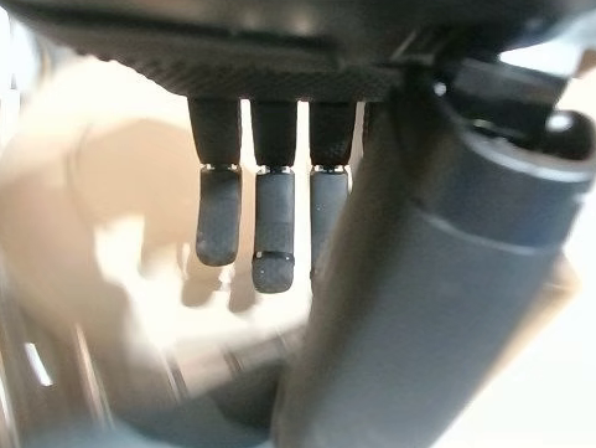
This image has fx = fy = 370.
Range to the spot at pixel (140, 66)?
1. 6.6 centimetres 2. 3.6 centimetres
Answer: 1
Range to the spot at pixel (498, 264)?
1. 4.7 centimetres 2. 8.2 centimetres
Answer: 1
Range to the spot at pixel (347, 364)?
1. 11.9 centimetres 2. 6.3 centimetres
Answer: 2
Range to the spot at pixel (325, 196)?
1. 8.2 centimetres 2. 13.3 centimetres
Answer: 2
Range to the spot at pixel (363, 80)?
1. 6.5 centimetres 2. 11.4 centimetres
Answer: 1
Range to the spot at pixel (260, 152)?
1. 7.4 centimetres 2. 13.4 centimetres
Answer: 2
